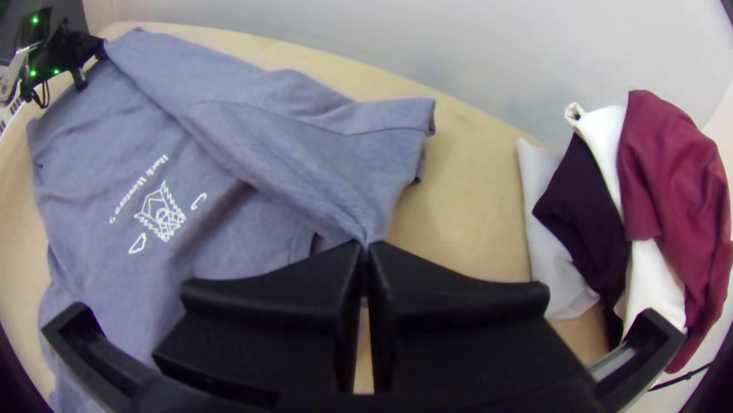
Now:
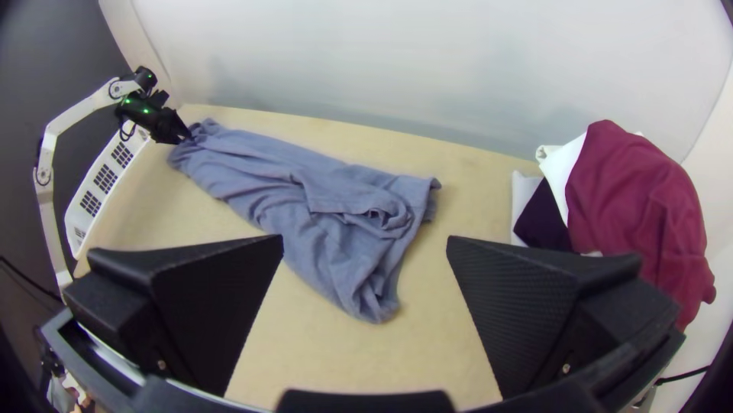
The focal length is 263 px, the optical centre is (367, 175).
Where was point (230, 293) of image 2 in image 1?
on the gripper
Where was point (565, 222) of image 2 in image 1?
[615, 197]
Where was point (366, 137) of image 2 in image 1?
[323, 61]
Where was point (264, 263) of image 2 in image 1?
on the gripper
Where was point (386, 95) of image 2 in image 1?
[354, 31]
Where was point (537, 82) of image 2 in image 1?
[542, 55]
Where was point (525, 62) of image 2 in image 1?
[535, 28]
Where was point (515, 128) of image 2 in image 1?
[501, 104]
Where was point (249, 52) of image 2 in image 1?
out of view
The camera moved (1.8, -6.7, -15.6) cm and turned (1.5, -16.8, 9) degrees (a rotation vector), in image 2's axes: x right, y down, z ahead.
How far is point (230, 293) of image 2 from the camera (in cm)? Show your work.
In image 1: it moves with the camera, so can't triangulate
Depth by eye ~ 6.5 cm
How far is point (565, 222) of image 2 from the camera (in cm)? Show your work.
In image 1: (615, 197)
Lens distortion: too large to triangulate
Depth by eye ~ 23.3 cm
